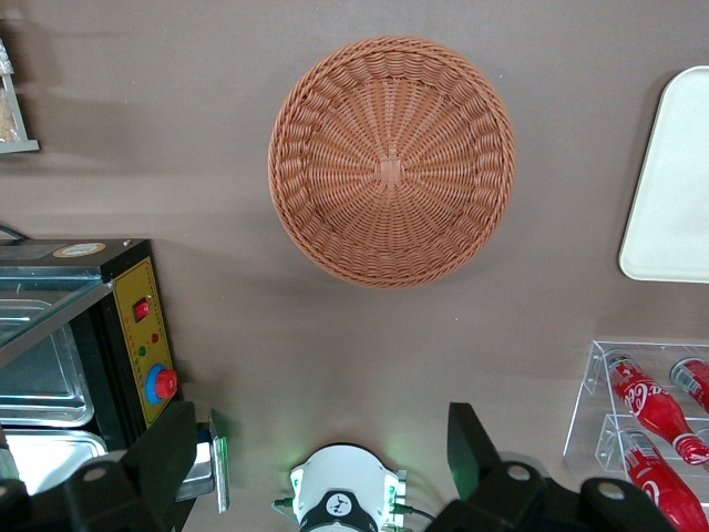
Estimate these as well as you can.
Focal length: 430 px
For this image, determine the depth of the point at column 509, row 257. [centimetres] Around 59.4 centimetres.
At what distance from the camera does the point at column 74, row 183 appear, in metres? Around 0.593 metres.
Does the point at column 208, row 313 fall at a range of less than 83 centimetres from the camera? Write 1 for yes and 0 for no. 1
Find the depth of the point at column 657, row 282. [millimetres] Around 595 millimetres.
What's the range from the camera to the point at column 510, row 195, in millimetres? Around 512 millimetres.
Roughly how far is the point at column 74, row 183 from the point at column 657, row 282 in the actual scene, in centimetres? Around 82.3 centimetres.
